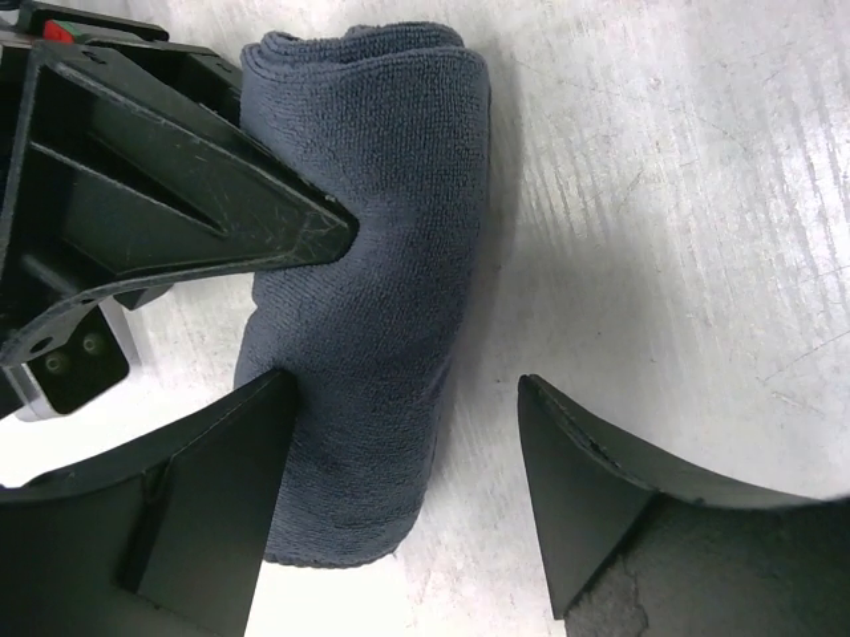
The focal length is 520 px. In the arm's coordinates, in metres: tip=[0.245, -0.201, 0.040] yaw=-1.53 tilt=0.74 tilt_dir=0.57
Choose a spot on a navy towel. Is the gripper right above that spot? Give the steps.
Navy towel: at (385, 305)
Where the gripper would land: (404, 384)
Error right in the image: about 0.000 m
Error up in the image: about 0.025 m
Image right, in the arm's axes = (cos(yaw), sin(yaw)) = (cos(-1.53), sin(-1.53)) = (0.041, -0.999)
Image up, in the arm's axes = (-sin(yaw), cos(yaw)) = (0.999, 0.041)
Move = error right * image right + error up * image up = 0.000 * (0.041, -0.999) + 0.025 * (0.999, 0.041) = (0.025, 0.001) m
Target = tip + move = (0.245, -0.201) + (0.025, 0.001) = (0.270, -0.200) m
Length of the move = sqrt(0.025^2 + 0.001^2) = 0.025 m
Lined up (within 0.02 m)? 0.025 >= 0.02, so no
